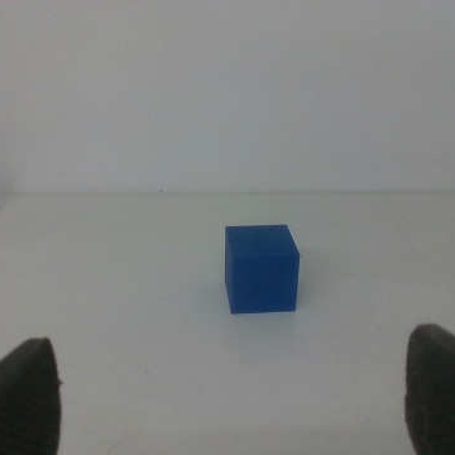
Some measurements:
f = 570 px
Measure the width of the small dark blue matte cube at (x=262, y=254) from the image. Answer in a sentence.
It's about 0.05 metres across.

